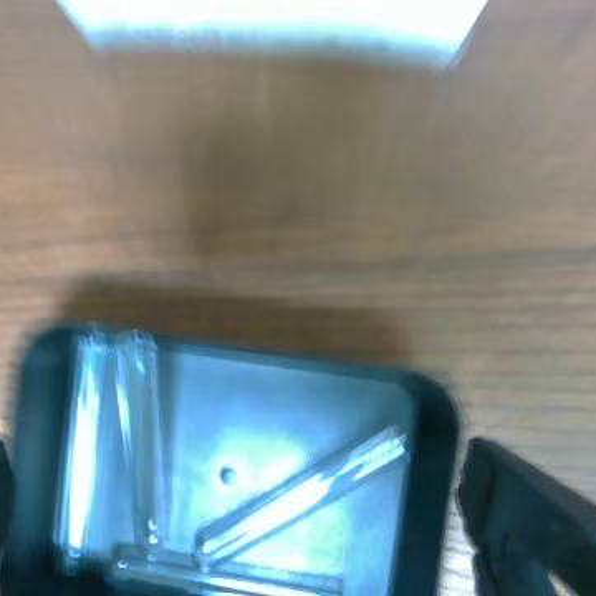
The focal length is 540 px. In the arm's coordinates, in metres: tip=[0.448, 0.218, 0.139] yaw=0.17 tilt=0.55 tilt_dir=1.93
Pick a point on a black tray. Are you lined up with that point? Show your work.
Black tray: at (47, 480)
Going straight down, the gripper lands at: (274, 385)
Error right in the image ≈ -0.105 m
Error up in the image ≈ -0.048 m
Image right, in the arm's axes = (cos(yaw), sin(yaw)) = (cos(0.17), sin(0.17)) = (0.986, 0.169)
Image up, in the arm's axes = (-sin(yaw), cos(yaw)) = (-0.169, 0.986)
Move = error right · image right + error up · image up = -0.105 · (0.986, 0.169) + (-0.048) · (-0.169, 0.986) = (-0.095, -0.065) m
Goal = tip + move = (0.448, 0.218) + (-0.095, -0.065) = (0.353, 0.153) m
Distance to move = √((-0.095)² + (-0.065)²) = 0.115 m
Lined up (within 0.02 m)? 0.115 ≥ 0.02, so no
